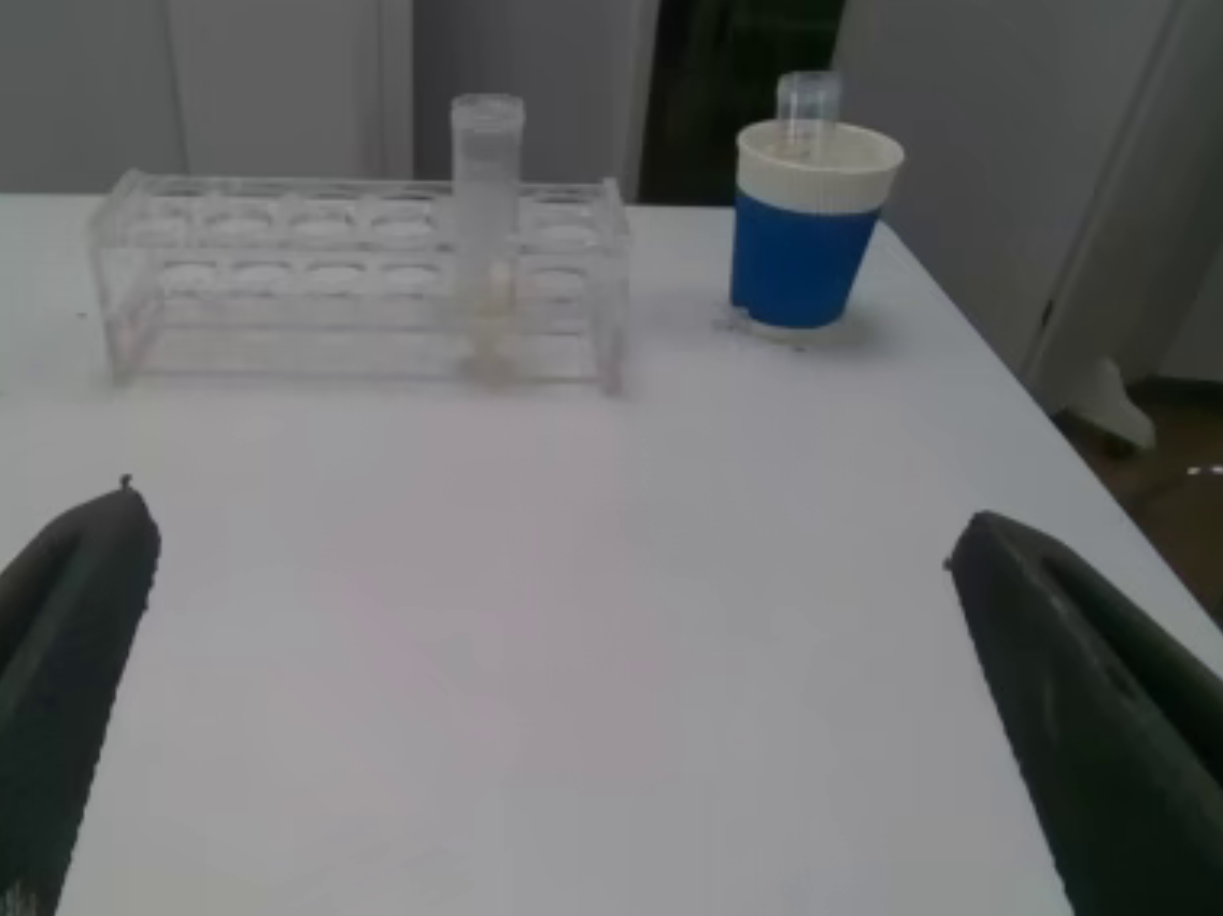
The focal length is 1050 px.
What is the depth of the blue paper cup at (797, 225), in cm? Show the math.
Actual span: about 6.4 cm
Edge pixels: (738, 222), (873, 231)
Apparent span = sqrt((873 - 738)^2 + (231 - 222)^2) = 135 px
Depth = focal length * actual span / apparent span = 1050 * 6.4 / 135 = 49.8 cm
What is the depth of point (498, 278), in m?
0.48
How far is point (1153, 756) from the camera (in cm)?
8.5
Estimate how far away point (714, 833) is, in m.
0.30
